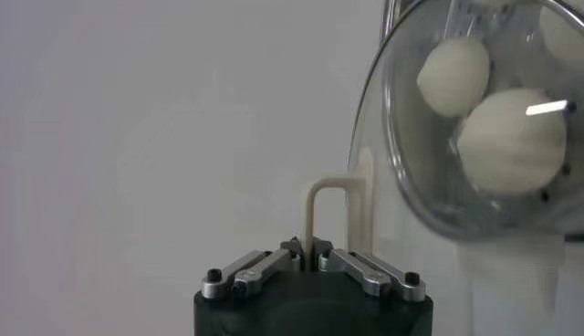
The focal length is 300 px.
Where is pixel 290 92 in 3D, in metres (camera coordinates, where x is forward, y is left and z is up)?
(0.517, 0.005, 0.131)

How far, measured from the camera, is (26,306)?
20.33 inches

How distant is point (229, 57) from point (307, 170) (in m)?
0.233

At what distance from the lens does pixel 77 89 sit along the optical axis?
0.502 metres

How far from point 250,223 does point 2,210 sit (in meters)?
0.419

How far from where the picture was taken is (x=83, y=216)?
51.4cm

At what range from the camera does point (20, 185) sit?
1.654 ft

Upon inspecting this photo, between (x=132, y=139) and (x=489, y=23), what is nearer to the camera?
(x=489, y=23)

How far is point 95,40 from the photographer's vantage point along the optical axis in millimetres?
498

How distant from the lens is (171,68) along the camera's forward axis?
0.505 m

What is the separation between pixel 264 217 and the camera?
0.529 meters

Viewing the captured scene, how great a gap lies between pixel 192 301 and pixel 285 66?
444 millimetres

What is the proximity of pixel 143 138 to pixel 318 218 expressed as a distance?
1.089 feet

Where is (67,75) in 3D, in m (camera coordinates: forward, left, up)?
(0.500, 0.381, 0.158)

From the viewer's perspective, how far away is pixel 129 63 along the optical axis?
503 millimetres

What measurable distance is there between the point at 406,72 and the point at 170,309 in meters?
0.534

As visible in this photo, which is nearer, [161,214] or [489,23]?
[489,23]

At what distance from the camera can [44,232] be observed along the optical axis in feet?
1.676

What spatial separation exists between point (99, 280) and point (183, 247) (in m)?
0.159

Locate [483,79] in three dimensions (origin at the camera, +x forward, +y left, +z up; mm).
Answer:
(249, -159, 75)

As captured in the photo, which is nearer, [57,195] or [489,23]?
[489,23]
